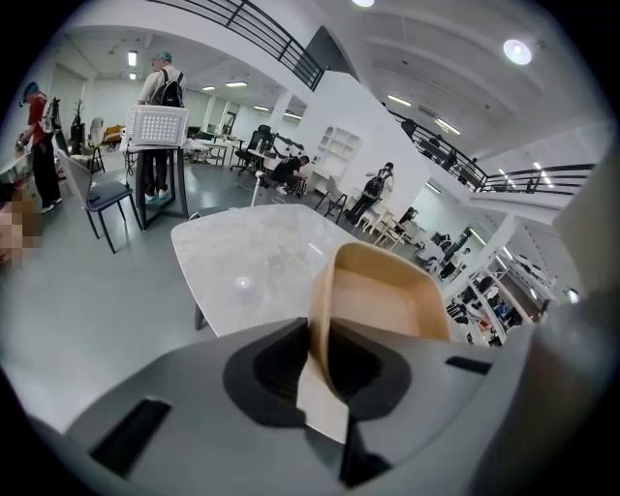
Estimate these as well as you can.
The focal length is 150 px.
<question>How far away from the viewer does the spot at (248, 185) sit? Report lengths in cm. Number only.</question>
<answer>259.8</answer>
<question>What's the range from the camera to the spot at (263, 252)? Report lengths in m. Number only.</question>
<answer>0.373</answer>
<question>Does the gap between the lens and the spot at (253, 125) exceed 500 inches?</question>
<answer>no</answer>
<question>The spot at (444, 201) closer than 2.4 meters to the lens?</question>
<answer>no</answer>
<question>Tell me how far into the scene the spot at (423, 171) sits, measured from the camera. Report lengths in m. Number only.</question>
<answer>2.799</answer>
